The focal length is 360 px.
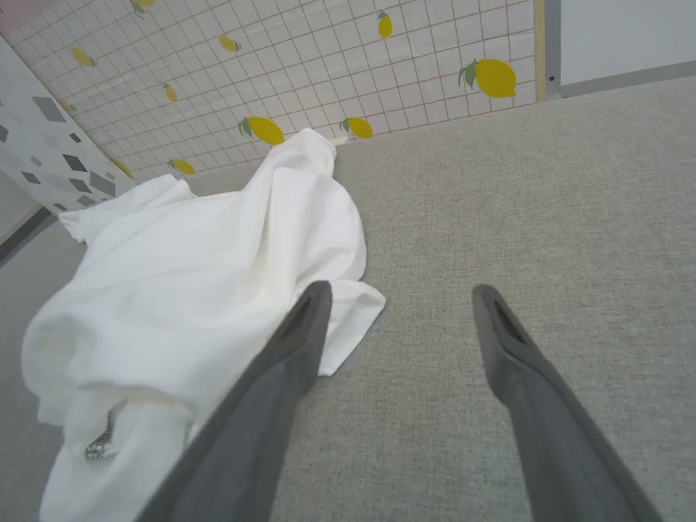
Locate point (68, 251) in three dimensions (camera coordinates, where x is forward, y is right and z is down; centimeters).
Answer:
(42.8, -31.0, -1.1)

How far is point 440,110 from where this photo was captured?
81.1 centimetres

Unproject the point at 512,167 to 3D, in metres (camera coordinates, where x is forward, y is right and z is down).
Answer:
(0.241, 0.116, -0.066)

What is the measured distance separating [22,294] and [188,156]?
2.715 ft

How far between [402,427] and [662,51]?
1.085 meters

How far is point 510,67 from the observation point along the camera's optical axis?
70.1 cm

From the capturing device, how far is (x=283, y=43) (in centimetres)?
80.2

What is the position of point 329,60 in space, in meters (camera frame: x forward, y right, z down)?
(0.800, -0.040, -0.447)

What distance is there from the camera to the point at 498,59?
0.697 m

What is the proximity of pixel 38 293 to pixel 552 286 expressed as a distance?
45.3 centimetres

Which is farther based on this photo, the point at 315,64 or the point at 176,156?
the point at 176,156

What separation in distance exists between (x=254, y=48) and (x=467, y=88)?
0.490 m

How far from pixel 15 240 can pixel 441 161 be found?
7.122 ft

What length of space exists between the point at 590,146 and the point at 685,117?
70mm

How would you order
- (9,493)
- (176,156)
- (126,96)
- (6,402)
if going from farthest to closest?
(176,156), (126,96), (6,402), (9,493)

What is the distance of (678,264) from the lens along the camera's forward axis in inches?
5.83

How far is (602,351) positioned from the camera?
0.138 metres

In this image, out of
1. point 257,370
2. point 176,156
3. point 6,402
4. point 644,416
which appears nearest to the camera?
point 257,370

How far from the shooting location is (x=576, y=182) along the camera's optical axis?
20.9cm

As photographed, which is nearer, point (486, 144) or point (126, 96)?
point (486, 144)

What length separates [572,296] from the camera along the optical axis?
0.158m

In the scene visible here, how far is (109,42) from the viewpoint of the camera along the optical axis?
35.74 inches

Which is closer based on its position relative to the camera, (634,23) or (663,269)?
(663,269)
